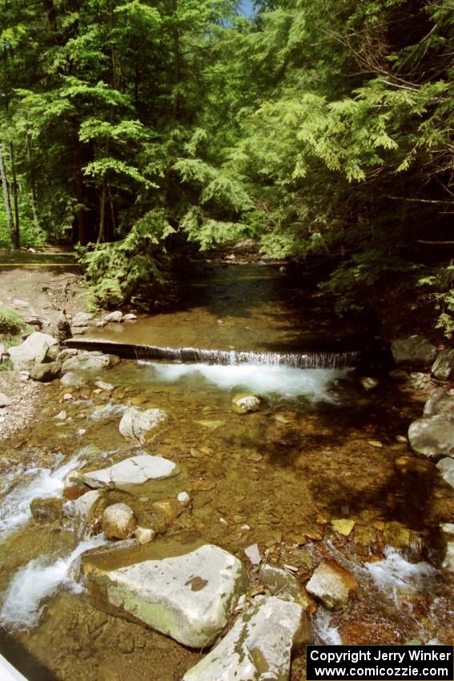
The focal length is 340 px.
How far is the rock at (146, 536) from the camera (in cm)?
410.9
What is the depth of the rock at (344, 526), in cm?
428.9
